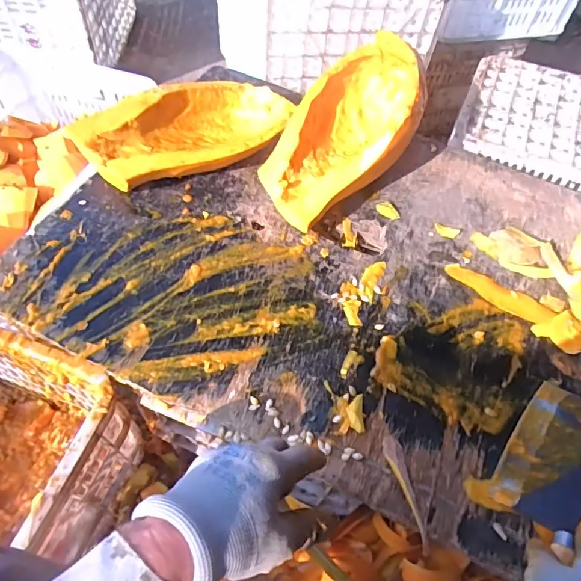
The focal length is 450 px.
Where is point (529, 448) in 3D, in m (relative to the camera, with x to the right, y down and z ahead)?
(0.265, 0.175, 0.498)

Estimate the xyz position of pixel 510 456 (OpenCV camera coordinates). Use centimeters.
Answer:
(24.3, 18.4, 49.7)

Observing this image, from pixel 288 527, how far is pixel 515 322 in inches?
17.54

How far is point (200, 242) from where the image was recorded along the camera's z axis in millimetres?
644

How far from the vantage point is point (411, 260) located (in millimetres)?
653

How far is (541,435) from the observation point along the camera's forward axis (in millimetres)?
505

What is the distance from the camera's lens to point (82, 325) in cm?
55.6

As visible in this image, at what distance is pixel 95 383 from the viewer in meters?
0.523

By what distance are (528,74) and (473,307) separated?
2.266 ft

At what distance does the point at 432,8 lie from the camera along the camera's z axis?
841 mm

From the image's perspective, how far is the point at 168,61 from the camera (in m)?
1.496

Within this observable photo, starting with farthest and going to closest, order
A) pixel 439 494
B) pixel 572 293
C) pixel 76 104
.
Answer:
pixel 76 104 > pixel 572 293 > pixel 439 494

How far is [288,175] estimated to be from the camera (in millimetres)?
666

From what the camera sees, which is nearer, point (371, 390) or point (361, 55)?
point (371, 390)

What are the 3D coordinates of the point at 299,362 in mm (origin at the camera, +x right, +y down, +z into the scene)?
(11, 89, 550)

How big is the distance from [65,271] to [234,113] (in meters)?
0.379

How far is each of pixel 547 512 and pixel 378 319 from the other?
272mm

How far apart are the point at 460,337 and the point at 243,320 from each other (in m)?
0.284

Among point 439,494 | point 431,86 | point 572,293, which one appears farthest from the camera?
point 431,86

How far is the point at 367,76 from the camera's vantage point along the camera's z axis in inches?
30.26

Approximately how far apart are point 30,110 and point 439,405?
41.89 inches

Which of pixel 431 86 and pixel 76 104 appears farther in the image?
pixel 431 86
